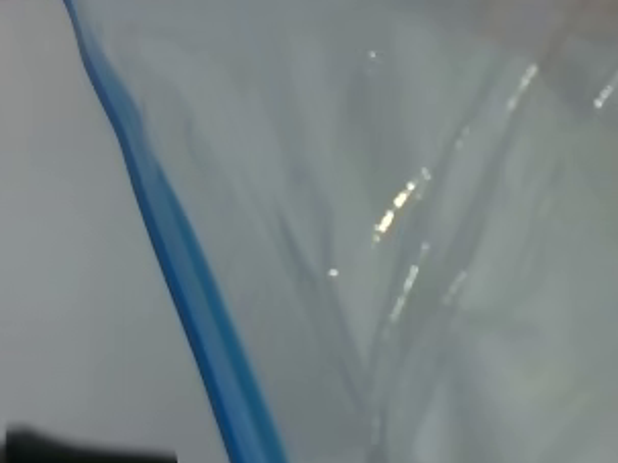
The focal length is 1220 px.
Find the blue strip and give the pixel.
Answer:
[186, 290]

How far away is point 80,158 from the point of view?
32.86 inches

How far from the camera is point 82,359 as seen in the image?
2.929 feet

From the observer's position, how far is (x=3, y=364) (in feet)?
2.886

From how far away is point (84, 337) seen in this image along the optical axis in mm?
885

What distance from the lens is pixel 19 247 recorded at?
850mm

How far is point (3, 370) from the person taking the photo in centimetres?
88.1

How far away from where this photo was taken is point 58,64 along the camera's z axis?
0.809 meters
